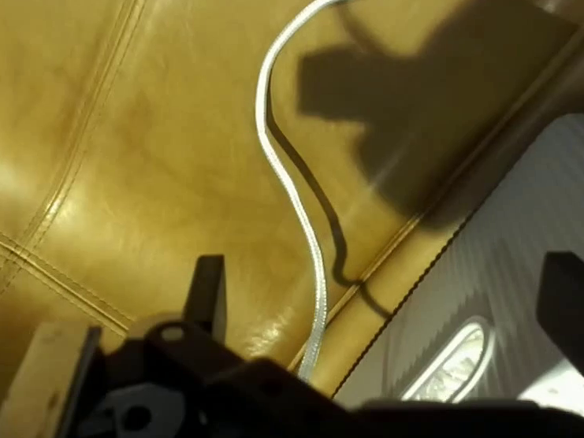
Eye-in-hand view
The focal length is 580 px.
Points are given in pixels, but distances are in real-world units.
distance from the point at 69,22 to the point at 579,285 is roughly 12.4 inches
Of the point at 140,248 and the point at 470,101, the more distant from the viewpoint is the point at 140,248.
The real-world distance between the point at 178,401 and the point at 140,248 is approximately 11.6 inches.
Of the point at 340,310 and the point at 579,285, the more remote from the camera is the point at 340,310.
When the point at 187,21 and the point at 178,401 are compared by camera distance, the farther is the point at 187,21.
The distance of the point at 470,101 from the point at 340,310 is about 6.3 inches.
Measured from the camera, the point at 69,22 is 13.4 inches away.
